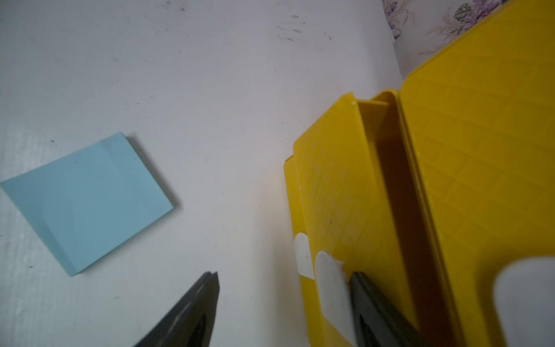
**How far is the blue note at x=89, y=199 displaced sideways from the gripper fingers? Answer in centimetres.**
Left: 15.2 centimetres

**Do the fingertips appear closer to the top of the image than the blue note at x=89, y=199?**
No

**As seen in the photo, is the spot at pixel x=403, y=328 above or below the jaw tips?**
Below

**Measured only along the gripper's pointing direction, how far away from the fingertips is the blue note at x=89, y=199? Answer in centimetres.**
~6.6 centimetres

